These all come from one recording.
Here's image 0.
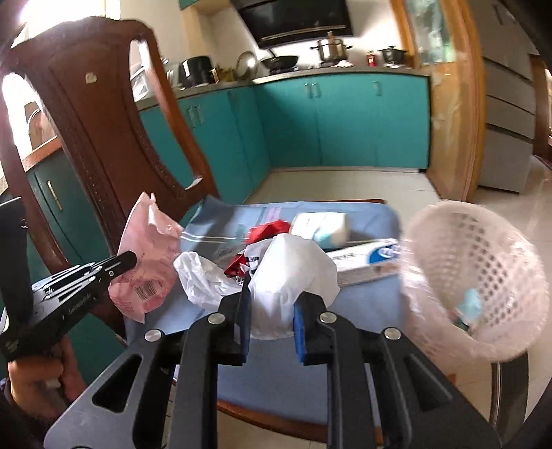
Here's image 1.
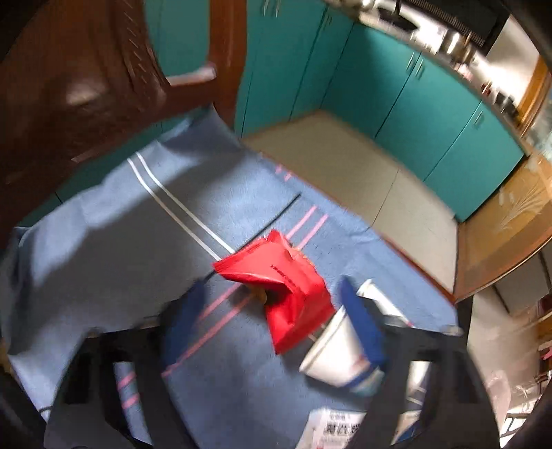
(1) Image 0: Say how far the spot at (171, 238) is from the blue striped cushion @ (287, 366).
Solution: About 7.2 inches
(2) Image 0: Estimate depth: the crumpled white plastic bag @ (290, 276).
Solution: About 4.0 inches
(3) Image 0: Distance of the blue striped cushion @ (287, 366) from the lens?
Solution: About 7.6 inches
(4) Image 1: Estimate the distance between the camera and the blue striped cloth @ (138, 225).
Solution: About 6.7 inches
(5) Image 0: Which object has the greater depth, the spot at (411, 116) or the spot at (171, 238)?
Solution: The spot at (411, 116)
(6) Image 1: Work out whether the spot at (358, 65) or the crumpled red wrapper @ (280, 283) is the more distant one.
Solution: The spot at (358, 65)
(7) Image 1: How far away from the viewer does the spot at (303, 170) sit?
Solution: About 36.8 inches
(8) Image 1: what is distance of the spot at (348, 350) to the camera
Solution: About 4.6 inches
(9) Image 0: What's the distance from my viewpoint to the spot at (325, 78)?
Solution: About 45.5 inches
